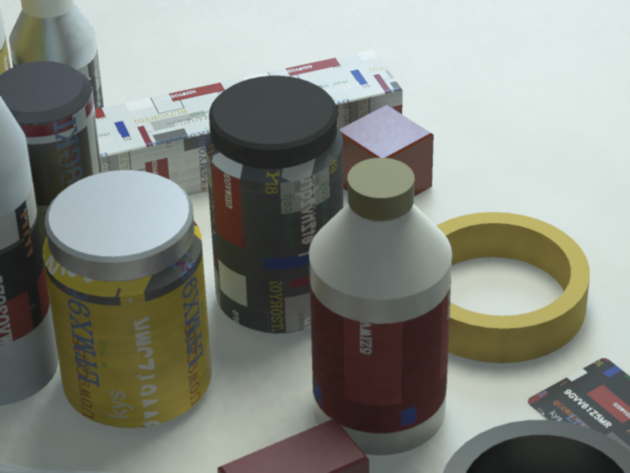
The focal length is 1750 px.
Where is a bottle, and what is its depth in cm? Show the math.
Pixel: (380, 314)
Edge pixels: (310, 306), (450, 306)
Span in the image = 450 - 310 = 140 px
Physical span ~ 6.5 cm
Depth = focal length * physical span / span in the image = 1750 * 6.5 / 140 = 81.2 cm
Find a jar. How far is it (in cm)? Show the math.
Pixel: (270, 196)
Edge pixels: (274, 76), (274, 333)
Span in the image = 333 - 76 = 257 px
Physical span ~ 13.3 cm
Depth = focal length * physical span / span in the image = 1750 * 13.3 / 257 = 90.6 cm
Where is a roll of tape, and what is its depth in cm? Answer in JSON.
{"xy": [531, 250], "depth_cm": 95.2}
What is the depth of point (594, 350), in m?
0.904
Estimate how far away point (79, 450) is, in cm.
85.4
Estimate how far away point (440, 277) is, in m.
0.796
